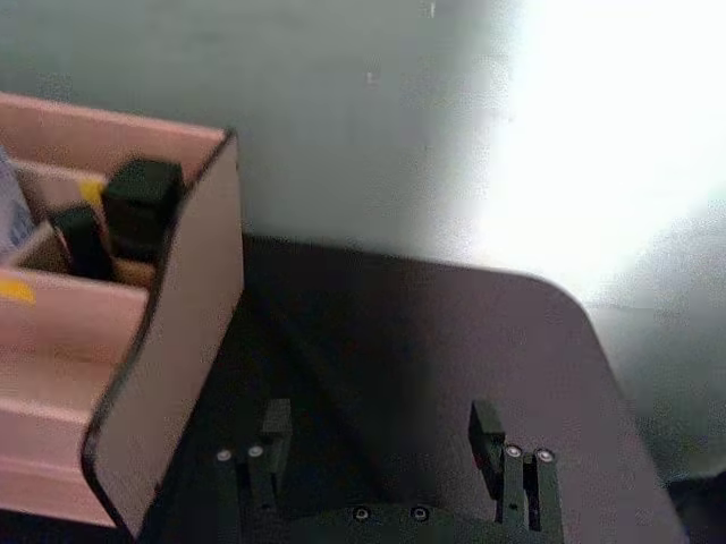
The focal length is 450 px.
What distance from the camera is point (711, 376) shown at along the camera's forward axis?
1.920 ft

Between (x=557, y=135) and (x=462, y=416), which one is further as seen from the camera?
(x=557, y=135)

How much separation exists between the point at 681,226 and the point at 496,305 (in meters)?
0.204

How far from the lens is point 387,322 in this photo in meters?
0.363

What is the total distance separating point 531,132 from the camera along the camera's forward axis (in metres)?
0.364

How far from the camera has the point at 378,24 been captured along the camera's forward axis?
0.314 metres

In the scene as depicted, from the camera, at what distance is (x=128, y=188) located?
0.666 feet

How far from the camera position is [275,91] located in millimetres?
348

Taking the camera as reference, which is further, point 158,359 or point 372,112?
point 372,112

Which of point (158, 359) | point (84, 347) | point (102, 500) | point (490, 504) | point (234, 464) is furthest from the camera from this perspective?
point (490, 504)

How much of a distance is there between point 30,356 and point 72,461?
0.262 feet

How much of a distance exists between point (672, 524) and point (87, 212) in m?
0.385

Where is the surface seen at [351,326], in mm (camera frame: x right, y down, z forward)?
(-7, 43, 353)

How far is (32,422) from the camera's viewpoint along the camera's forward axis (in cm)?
18.1

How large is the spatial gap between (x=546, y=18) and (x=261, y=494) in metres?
0.340

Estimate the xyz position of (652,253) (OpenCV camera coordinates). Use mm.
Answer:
(297, -19, 450)

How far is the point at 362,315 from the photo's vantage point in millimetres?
365

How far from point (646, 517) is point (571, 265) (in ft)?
0.815

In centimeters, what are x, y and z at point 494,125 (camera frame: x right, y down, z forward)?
(10.8, -11.9, 36.1)

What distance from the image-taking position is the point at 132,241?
0.215 metres

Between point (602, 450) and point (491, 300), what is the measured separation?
0.480ft

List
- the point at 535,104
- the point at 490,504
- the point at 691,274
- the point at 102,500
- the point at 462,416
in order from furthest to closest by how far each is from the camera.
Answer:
the point at 691,274 > the point at 535,104 > the point at 462,416 > the point at 490,504 > the point at 102,500

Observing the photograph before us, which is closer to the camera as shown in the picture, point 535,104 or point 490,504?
point 490,504
